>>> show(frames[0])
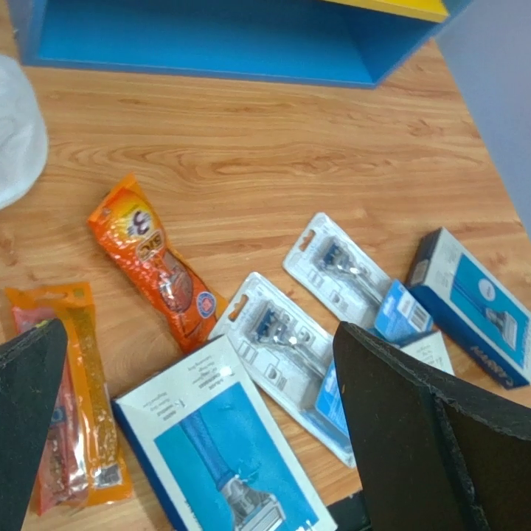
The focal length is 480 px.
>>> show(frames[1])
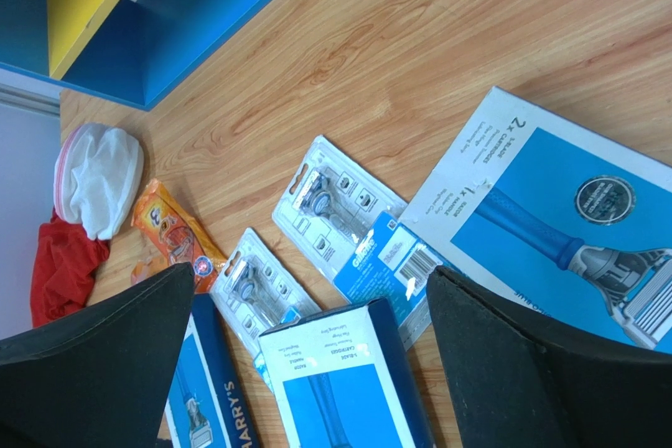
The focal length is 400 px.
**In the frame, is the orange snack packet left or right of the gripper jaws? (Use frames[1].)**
Left

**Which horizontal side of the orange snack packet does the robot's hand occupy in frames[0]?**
Right

